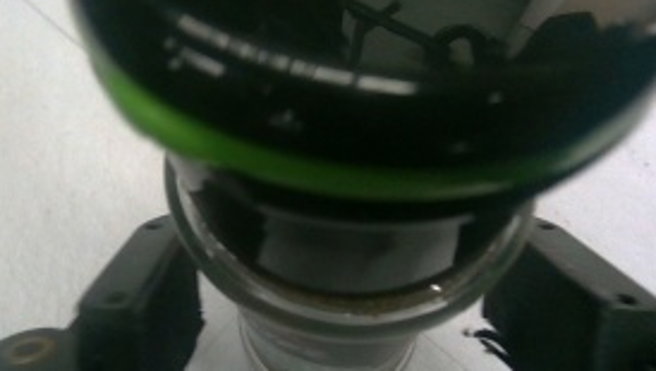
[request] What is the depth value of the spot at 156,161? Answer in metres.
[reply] About 0.151 m
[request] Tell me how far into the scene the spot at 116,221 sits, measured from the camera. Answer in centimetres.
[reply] About 14.1 cm
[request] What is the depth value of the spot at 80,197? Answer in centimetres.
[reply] About 14.4 cm
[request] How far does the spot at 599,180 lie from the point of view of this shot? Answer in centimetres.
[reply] About 15.3 cm
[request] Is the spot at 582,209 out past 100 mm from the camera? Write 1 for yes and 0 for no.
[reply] 1
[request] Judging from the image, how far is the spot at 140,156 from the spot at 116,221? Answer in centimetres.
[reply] About 2.2 cm
